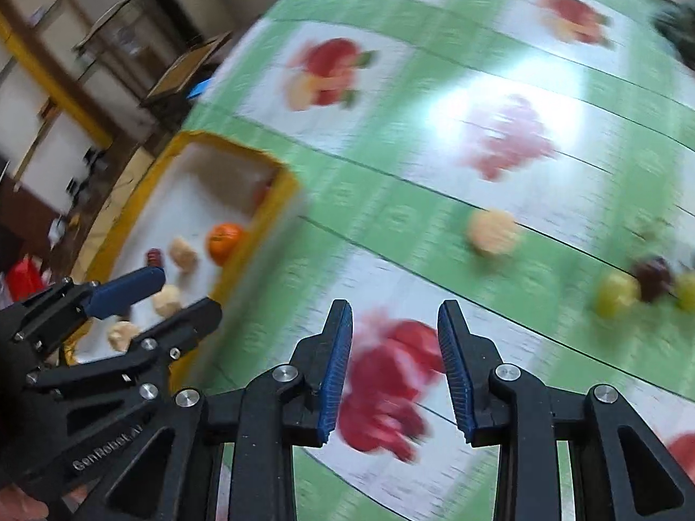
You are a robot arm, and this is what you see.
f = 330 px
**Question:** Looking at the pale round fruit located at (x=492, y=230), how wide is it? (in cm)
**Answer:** Roughly 3.1 cm.

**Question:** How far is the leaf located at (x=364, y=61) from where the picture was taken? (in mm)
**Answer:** It's about 288 mm away.

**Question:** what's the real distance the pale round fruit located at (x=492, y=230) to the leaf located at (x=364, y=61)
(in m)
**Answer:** The distance is about 0.206 m.

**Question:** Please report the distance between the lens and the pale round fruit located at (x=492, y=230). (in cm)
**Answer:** 19.1 cm or so.

